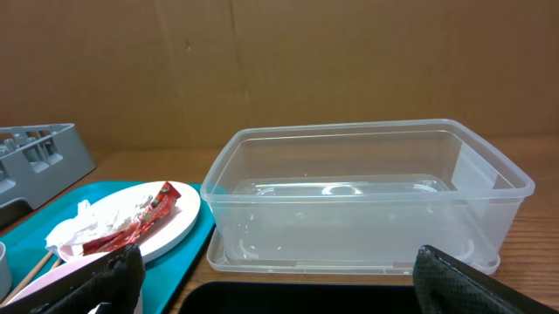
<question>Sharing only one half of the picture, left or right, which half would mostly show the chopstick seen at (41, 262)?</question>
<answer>left</answer>
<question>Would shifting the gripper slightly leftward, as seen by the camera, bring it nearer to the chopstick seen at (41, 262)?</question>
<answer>yes</answer>
